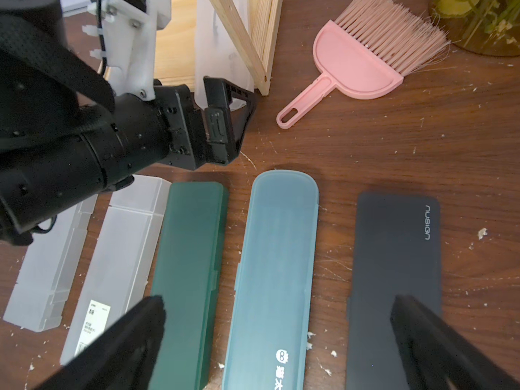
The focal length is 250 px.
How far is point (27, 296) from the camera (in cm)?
33.0
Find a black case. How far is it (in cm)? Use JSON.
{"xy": [397, 228], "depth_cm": 22.1}
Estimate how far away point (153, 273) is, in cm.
30.8
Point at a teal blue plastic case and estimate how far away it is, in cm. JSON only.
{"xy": [265, 358], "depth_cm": 22.7}
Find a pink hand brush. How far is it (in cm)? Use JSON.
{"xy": [378, 43], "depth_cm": 29.9}
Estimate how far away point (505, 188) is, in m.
0.225
